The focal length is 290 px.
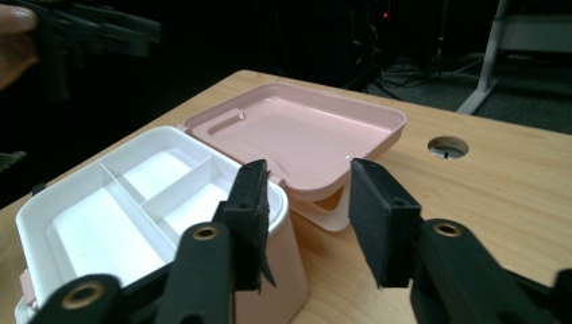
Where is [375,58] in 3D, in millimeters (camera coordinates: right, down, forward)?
(589, -673, 1911)

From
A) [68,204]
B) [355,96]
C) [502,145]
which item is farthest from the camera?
[355,96]

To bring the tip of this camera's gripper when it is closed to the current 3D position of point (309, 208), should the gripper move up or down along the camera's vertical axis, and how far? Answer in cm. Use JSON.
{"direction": "down", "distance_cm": 4.1}

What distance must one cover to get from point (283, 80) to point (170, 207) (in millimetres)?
474

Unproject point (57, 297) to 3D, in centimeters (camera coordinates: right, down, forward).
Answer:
(-4.0, 2.4, 5.1)

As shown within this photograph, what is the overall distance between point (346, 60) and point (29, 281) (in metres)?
1.69

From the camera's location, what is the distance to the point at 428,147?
0.41m

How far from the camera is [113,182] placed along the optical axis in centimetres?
29.4

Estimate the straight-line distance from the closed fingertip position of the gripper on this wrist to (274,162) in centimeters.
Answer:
18.8

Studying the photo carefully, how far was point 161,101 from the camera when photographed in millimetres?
1187

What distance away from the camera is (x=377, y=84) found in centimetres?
181.6

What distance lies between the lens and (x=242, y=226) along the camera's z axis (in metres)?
0.07

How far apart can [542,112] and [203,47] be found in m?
1.59

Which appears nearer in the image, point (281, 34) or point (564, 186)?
point (564, 186)

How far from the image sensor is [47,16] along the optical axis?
0.27m

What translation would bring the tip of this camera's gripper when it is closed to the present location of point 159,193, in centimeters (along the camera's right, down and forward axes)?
(-11.4, 2.0, 13.3)

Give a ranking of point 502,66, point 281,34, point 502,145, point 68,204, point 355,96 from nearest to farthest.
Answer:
1. point 68,204
2. point 502,145
3. point 355,96
4. point 281,34
5. point 502,66

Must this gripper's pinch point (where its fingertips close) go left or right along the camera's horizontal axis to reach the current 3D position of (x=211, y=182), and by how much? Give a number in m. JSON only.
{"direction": "left", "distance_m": 0.079}

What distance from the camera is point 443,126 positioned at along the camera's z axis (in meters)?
0.43

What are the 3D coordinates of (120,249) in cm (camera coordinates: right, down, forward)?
(-13.5, 7.2, 23.9)

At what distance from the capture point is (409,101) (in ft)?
5.42

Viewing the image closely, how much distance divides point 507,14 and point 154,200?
1.67 meters

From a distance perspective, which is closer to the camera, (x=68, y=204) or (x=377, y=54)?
(x=68, y=204)

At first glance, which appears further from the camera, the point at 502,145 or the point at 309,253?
the point at 502,145

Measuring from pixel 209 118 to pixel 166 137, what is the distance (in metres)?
0.07

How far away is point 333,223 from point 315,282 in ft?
0.20

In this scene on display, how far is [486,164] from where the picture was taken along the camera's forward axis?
1.185 feet
